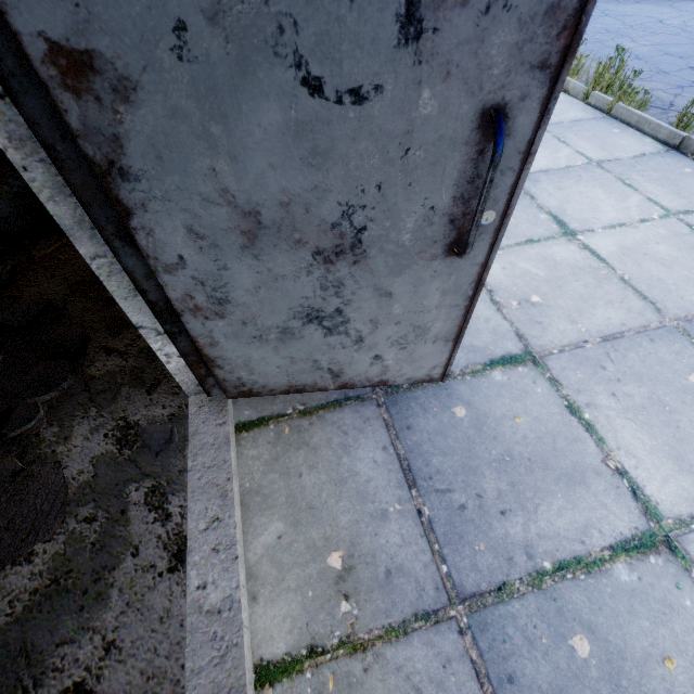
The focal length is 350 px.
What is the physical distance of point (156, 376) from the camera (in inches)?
76.0

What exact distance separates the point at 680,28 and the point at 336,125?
10.8 metres

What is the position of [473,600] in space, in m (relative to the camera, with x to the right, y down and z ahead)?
(0.50, 1.01, 1.38)

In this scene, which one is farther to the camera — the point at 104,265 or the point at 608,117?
the point at 608,117

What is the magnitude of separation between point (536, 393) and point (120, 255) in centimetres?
205

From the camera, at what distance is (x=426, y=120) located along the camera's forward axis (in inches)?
34.2

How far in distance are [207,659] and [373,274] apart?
1.47 meters

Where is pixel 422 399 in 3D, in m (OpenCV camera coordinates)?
(0.42, 0.29, 1.93)

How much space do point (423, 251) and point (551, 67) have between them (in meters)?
0.54

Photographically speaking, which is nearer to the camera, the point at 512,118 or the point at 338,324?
the point at 512,118

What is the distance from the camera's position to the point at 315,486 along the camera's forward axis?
65.3 inches

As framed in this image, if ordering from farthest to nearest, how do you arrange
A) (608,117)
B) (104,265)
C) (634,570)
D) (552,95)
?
(608,117) > (634,570) > (104,265) > (552,95)

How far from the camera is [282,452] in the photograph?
5.78 ft

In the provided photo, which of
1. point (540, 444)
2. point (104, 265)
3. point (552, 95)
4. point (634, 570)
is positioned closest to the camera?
point (552, 95)

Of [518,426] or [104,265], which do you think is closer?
[104,265]

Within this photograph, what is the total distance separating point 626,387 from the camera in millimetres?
1964

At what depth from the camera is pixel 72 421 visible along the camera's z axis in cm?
177

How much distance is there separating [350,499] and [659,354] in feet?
6.73

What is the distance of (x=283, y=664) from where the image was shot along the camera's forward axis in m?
1.28

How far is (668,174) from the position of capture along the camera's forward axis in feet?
11.2

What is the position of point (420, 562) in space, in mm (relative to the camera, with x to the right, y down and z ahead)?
(309, 908, 1464)

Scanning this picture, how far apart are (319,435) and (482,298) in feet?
4.82

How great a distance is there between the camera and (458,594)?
1.39m
